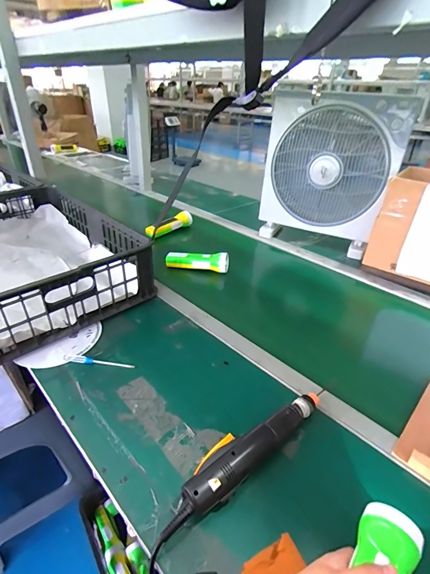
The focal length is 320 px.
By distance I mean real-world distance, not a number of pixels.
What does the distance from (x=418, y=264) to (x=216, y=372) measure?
581 mm

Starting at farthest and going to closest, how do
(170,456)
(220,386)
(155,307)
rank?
(155,307) > (220,386) > (170,456)

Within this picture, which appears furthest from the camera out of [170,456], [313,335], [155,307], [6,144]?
[6,144]

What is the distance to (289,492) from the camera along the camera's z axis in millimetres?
415

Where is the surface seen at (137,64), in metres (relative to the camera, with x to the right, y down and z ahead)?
(-0.289, -0.829, 1.206)

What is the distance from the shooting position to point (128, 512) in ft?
1.266

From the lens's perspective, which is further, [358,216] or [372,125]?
[358,216]

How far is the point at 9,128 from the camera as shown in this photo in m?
2.279

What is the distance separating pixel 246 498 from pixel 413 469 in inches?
8.95

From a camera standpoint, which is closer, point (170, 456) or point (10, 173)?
point (170, 456)

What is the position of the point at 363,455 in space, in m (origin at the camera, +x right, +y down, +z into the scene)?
(0.210, 0.237, 0.456)

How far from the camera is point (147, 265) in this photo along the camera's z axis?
2.381 feet

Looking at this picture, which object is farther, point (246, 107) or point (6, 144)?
point (6, 144)

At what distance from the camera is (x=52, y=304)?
1.962 ft

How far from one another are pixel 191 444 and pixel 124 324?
31.2 centimetres

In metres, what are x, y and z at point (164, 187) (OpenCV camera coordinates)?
(-0.260, -0.513, 1.674)

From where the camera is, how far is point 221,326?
67.0 centimetres

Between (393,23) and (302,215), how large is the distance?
0.726m

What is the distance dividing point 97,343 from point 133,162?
3.638ft

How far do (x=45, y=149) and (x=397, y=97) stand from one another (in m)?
2.049

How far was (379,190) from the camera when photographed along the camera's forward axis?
0.900 m

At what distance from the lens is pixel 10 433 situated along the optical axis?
748 mm

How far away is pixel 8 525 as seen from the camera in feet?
2.867
